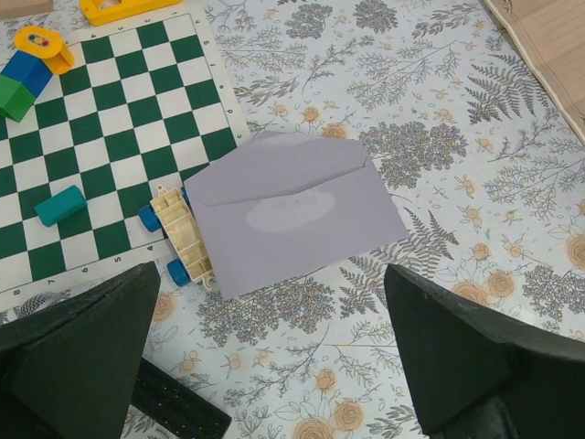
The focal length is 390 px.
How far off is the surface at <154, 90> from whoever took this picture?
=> Roughly 486 mm from the viewpoint.
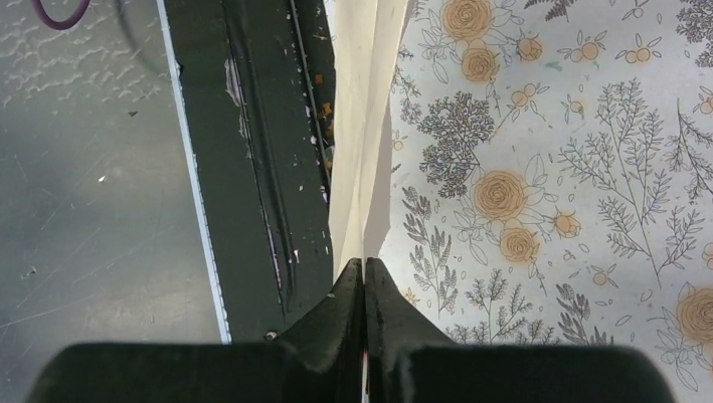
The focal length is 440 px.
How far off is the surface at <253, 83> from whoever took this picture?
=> Roughly 399 mm from the viewpoint.
